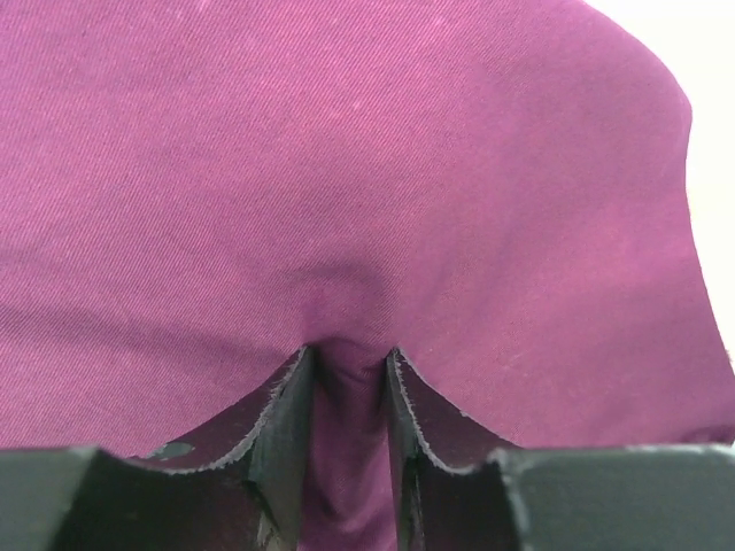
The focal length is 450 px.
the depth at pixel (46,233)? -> Around 0.127 m
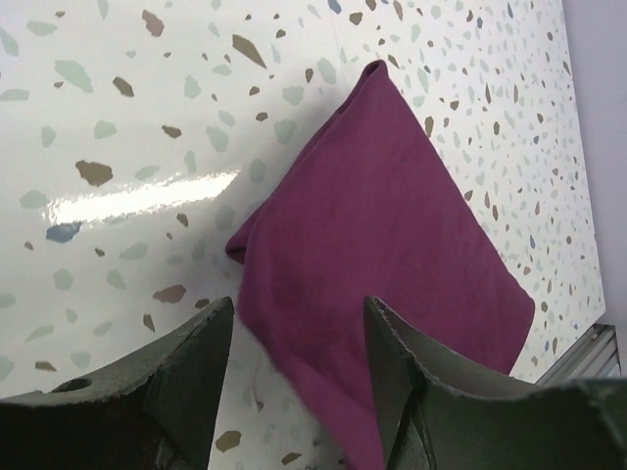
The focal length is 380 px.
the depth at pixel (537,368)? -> Around 0.539 m
